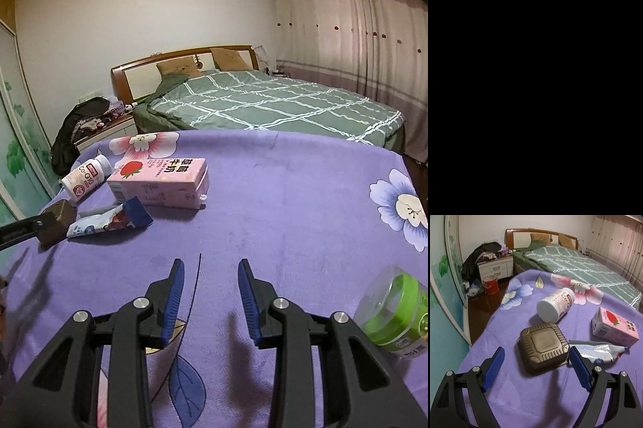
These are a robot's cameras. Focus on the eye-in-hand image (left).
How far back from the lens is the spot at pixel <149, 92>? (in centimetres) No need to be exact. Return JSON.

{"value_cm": 179}

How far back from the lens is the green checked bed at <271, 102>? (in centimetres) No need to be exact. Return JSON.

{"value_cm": 111}

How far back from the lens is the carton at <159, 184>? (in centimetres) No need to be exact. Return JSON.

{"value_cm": 21}

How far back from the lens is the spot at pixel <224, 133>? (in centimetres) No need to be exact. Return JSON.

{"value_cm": 31}

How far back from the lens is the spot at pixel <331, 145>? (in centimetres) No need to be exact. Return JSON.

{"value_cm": 26}

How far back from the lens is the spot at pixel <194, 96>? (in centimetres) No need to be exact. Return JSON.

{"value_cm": 145}

